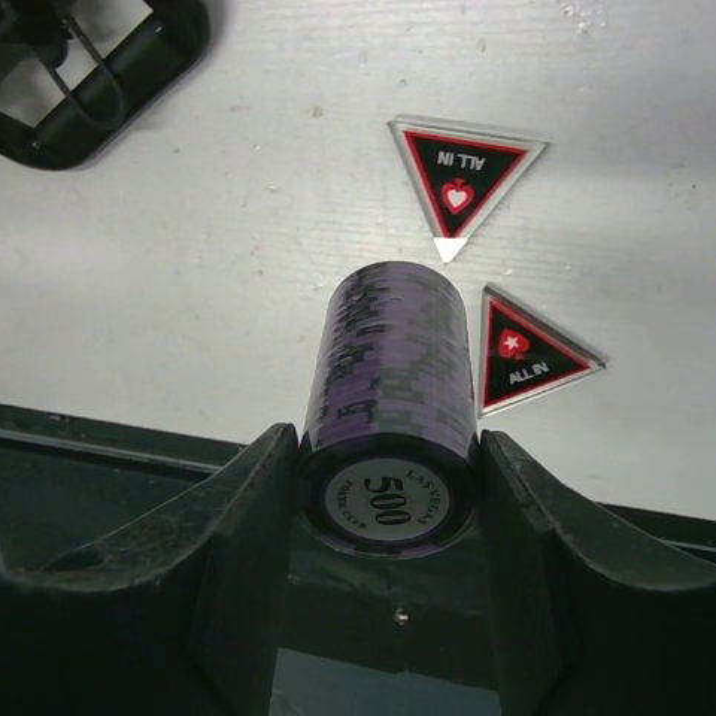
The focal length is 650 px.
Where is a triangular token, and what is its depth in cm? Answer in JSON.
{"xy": [537, 358], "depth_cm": 31.9}
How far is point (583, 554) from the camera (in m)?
0.075
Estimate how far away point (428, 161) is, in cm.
29.5
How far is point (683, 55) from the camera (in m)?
0.257
